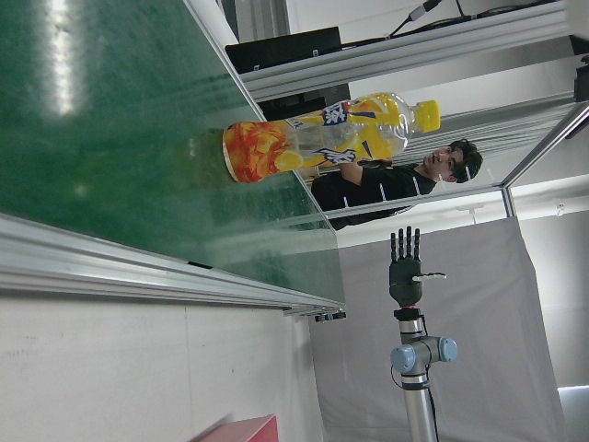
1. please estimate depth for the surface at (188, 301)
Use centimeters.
76.9
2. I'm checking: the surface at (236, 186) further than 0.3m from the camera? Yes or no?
Yes.
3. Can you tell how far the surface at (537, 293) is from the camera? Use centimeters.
169.2
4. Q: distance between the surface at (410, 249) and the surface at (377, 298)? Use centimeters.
41.4
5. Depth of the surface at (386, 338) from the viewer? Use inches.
70.6
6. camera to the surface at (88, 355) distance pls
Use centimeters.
49.6
